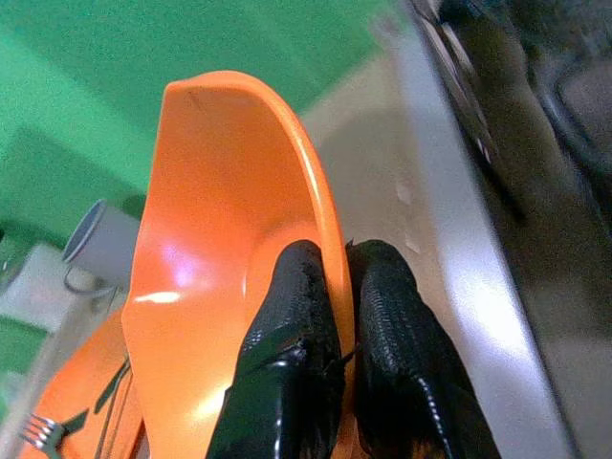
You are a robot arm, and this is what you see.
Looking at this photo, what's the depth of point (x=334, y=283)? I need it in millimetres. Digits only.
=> 76
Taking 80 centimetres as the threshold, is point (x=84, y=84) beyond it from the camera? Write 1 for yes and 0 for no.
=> 0
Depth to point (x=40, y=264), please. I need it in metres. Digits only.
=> 0.505
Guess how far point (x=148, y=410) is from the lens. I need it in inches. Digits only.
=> 8.0
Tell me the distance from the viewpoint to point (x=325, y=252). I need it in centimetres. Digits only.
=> 7.9
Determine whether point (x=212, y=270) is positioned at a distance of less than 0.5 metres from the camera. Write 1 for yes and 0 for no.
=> 1
